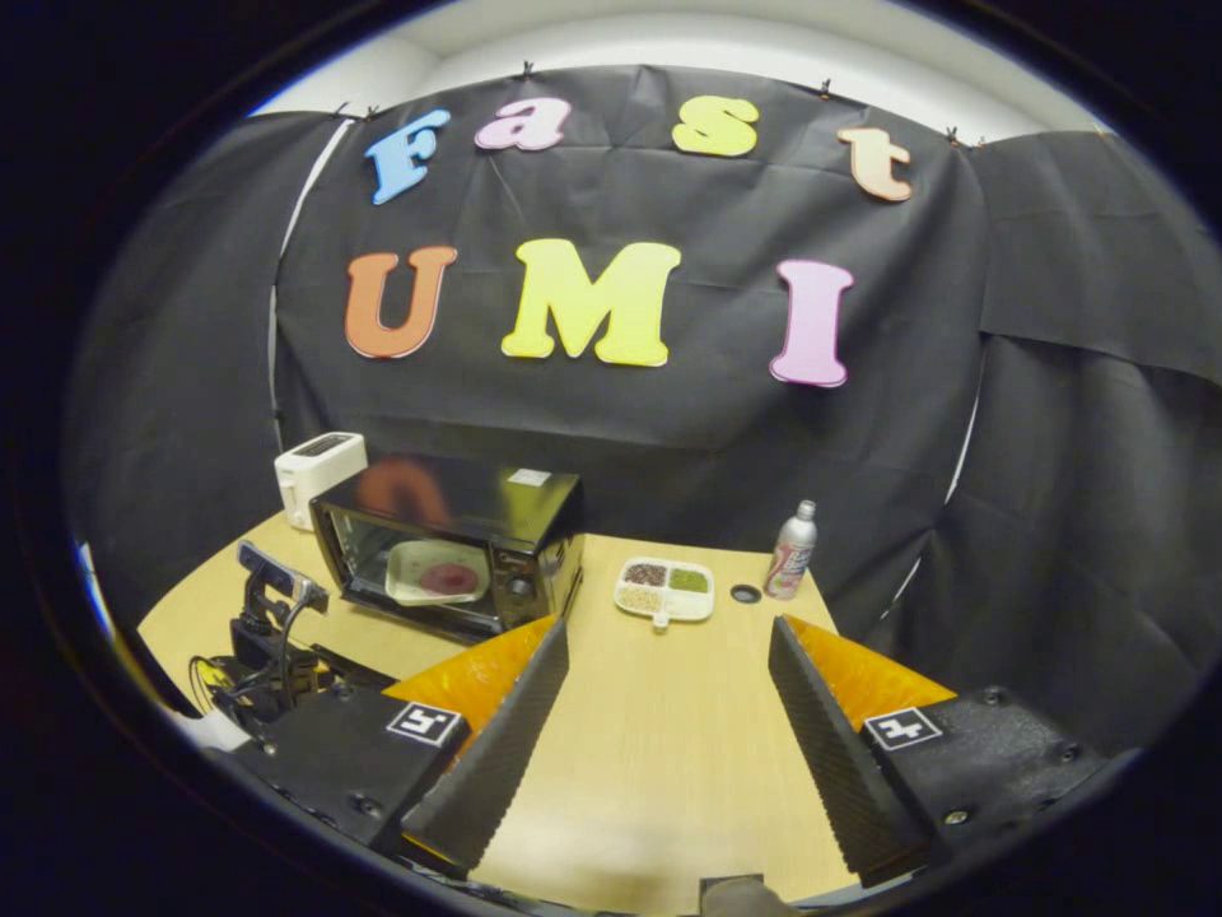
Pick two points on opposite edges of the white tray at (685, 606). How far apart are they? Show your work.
Physical span ≈ 16.6 cm
Opposite edges: (615, 588), (714, 601)
Apparent span = √((714 − 615)² + (601 − 588)²) = 100 px
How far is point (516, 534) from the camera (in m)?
0.416
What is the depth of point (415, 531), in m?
0.397
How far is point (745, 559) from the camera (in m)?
0.799
